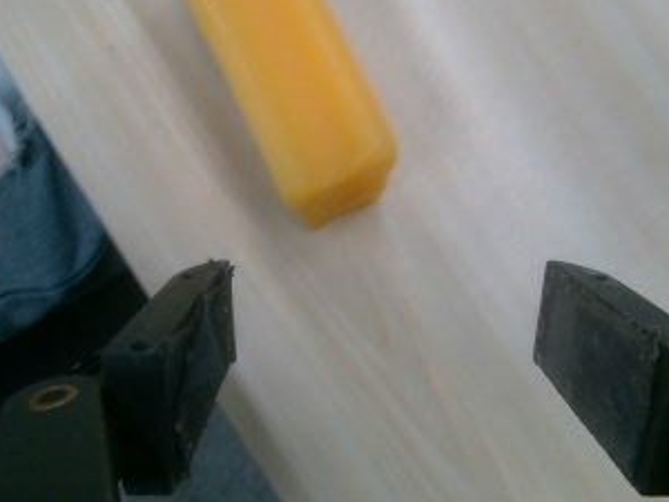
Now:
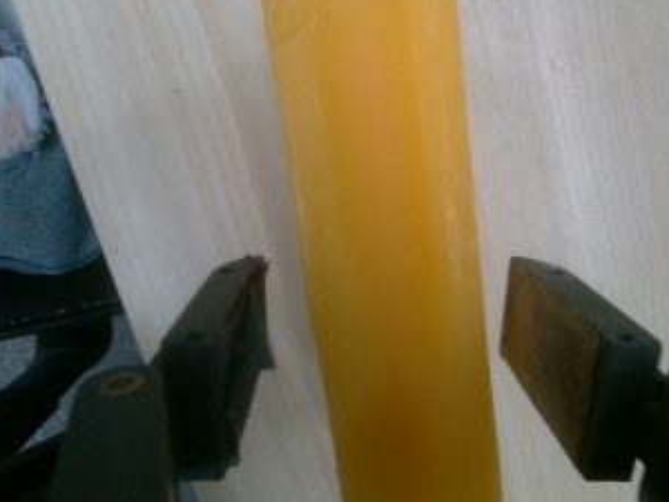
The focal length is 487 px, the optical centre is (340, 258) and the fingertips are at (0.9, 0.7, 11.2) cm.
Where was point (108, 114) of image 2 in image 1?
[68, 87]
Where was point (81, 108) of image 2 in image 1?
[45, 85]
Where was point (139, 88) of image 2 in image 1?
[84, 56]
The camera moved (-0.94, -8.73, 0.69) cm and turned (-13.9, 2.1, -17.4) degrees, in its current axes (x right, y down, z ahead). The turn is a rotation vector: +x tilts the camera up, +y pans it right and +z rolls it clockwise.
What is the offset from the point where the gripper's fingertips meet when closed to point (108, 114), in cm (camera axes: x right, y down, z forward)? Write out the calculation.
Match in image 1: (68, 87)
Lens distortion: small
Corrected for the turn = (68, 87) rotated by (13.9, -2.1, 17.4) degrees = (95, -161)
Shift in y = -161 − 114 = -275 px
Pixels from centre = -161 − 258 = -419 px
Depth = (focal length × move down − pixels from centre × move ahead) ÷ shift = (487 × (-8.73) − (-419) × 0.69) ÷ (-275) = (-4251.51 − (-289.11)) ÷ (-275) = -3962.4 ÷ (-275) = 14.4 cm
Right of the camera = (x − centre x) × depth ÷ focal length = (108 − 340) × 14.4 ÷ 487 = -6.9 cm
Down from the camera = (y − centre y) × depth ÷ focal length = (114 − 258) × 14.4 ÷ 487 = -4.3 cm
From the fingertips = (right, down, depth) − fingertips = (-6.9, -4.3, 14.4) − (0.9, 0.7, 11.2) = (-7.8, -5.0, 3.2) cm
Is that point where the fingertips would close? no
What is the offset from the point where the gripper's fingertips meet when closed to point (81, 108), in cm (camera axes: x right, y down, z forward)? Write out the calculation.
Match in image 1: (45, 85)
Lens distortion: small
Corrected for the turn = (45, 85) rotated by (13.9, -2.1, 17.4) degrees = (69, -173)
Shift in y = -173 − 108 = -281 px
Pixels from centre = -173 − 258 = -431 px
Depth = (focal length × move down − pixels from centre × move ahead) ÷ shift = (487 × (-8.73) − (-431) × 0.69) ÷ (-281) = (-4251.51 − (-297.39)) ÷ (-281) = -3954.12 ÷ (-281) = 14.1 cm
Right of the camera = (x − centre x) × depth ÷ focal length = (81 − 340) × 14.1 ÷ 487 = -7.5 cm
Down from the camera = (y − centre y) × depth ÷ focal length = (108 − 258) × 14.1 ÷ 487 = -4.3 cm
From the fingertips = (right, down, depth) − fingertips = (-7.5, -4.3, 14.1) − (0.9, 0.7, 11.2) = (-8.4, -5.0, 2.9) cm
Is that point where the fingertips would close? no
